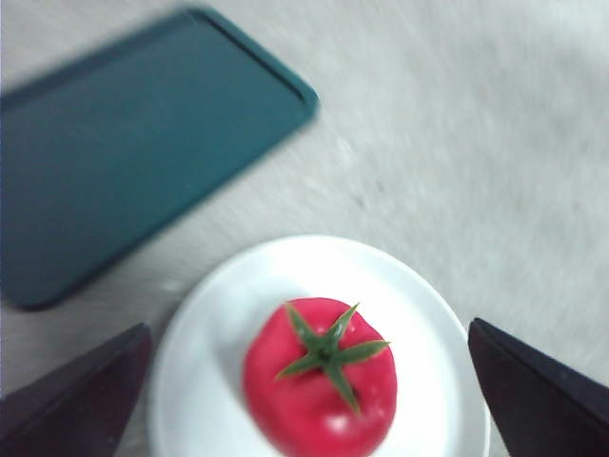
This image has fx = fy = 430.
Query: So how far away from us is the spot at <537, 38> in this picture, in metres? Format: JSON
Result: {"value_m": 0.477}
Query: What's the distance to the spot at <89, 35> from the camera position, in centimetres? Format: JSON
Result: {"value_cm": 37.2}
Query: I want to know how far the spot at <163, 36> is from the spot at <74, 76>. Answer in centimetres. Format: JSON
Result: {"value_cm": 8.4}
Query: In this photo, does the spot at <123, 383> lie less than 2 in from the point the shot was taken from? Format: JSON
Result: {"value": false}
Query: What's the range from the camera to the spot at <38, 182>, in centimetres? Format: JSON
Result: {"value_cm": 29.4}
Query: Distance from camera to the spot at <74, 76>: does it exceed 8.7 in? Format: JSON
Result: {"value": true}
